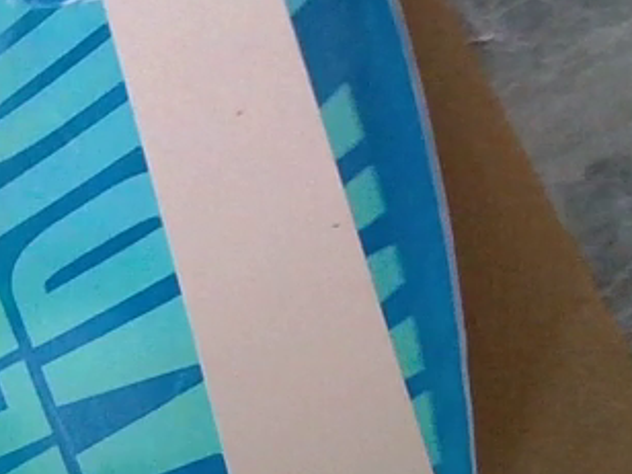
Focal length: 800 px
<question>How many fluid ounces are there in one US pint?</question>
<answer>16 fluid ounces</answer>
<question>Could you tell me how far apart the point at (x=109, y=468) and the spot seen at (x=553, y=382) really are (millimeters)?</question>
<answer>100mm</answer>
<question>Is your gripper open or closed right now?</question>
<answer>I can't tell, because no gripper fingers are clearly visible in this view.</answer>
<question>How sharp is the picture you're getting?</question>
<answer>Somewhat soft and slightly grainy</answer>
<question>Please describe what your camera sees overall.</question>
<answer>A blue and teal printed surface with bold lettering-like shapes and a curved edge fills much of the view, with a pale pinkish-beige strip running across it. To the right is a flat brown surface that looks like cardboard, and beyond it a mottled grey surface.</answer>
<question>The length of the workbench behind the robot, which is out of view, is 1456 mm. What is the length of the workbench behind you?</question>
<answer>1456 mm</answer>
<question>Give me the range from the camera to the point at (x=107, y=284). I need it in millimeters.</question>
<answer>179mm</answer>
